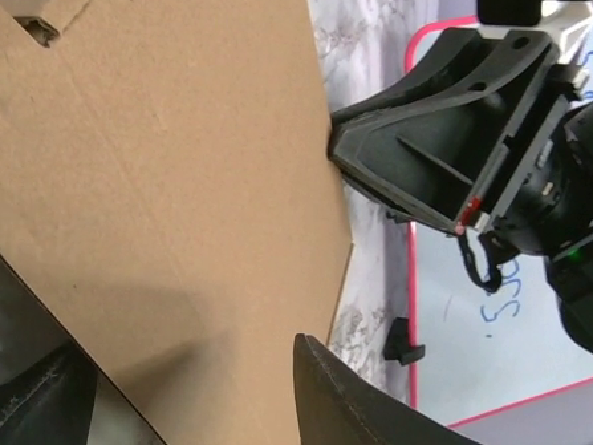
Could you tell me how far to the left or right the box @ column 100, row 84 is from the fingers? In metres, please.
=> Left: 0.017 metres.
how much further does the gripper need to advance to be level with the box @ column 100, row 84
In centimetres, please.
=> 2.5 centimetres.
